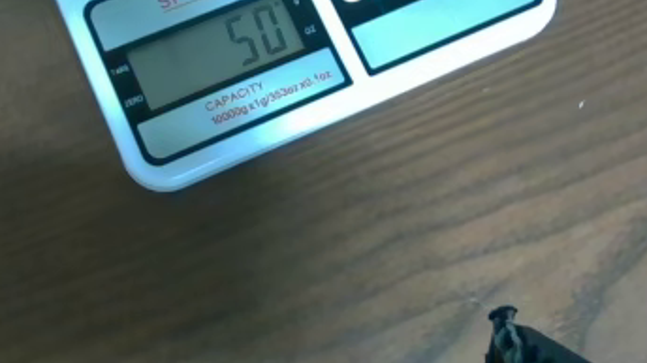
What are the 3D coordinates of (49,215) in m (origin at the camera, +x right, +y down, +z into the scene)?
(-0.084, 0.011, 0.179)

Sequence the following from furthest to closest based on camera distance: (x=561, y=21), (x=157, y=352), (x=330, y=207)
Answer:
1. (x=561, y=21)
2. (x=330, y=207)
3. (x=157, y=352)

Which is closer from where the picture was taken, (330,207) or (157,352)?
(157,352)

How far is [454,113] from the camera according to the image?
0.697 ft

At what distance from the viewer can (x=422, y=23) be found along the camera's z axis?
0.659 ft

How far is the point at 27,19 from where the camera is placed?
0.632 feet

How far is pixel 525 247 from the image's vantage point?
0.206 m

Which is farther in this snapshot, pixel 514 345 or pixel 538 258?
pixel 538 258

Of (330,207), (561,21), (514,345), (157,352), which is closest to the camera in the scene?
(514,345)

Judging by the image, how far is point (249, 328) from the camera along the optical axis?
18.3cm

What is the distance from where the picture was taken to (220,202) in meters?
0.190

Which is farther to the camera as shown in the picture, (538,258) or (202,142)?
(538,258)

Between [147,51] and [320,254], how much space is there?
8.2 cm

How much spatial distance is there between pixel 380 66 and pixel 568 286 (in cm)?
9.0

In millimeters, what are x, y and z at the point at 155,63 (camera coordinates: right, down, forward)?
(-51, -36, 178)

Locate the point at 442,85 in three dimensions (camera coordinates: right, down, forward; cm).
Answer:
(3.9, -3.3, 21.4)

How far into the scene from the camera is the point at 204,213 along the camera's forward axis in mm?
189

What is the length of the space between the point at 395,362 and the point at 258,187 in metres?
0.066

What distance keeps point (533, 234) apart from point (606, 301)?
0.096ft

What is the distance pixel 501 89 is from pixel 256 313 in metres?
0.112

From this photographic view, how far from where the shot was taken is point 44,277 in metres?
0.175

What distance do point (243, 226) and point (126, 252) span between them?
0.120ft

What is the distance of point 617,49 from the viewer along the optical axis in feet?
0.756
